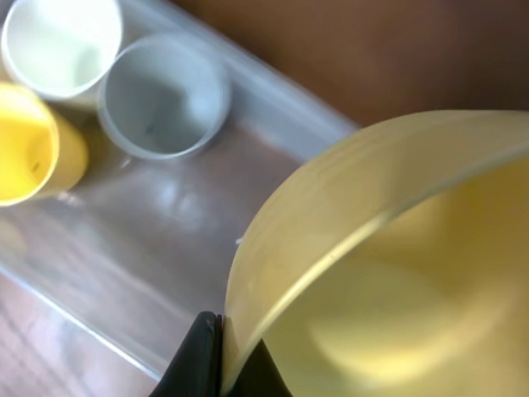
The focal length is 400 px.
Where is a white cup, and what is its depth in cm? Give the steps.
Pixel: (61, 34)
Endpoints: (8, 12), (115, 57)
Apparent span = sqrt((115 - 8)^2 + (57 - 12)^2) = 116 px
True span: about 7.4 cm
Depth = focal length * true span / apparent span = 400 * 7.4 / 116 = 25.5 cm
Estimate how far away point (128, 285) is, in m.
0.328
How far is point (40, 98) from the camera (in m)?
0.257
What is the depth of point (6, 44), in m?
0.245
